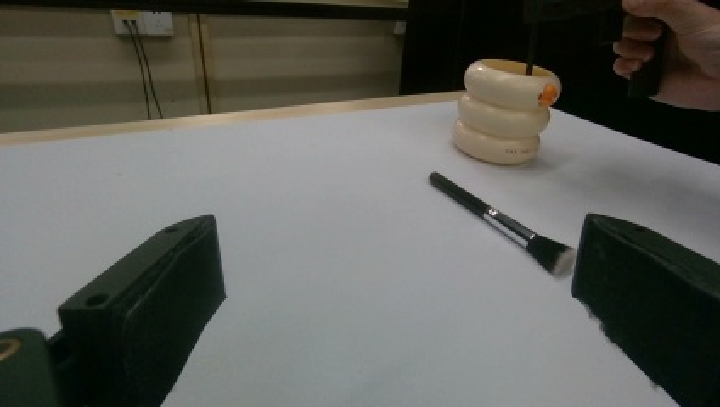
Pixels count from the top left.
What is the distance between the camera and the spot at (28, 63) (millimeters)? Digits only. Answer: 1082
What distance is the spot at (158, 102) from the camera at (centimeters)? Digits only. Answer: 133.5
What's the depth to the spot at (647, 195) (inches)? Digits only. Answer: 15.2
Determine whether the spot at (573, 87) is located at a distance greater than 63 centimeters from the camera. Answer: yes
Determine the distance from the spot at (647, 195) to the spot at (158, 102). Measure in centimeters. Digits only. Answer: 145.2
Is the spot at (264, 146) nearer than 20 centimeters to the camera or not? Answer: no
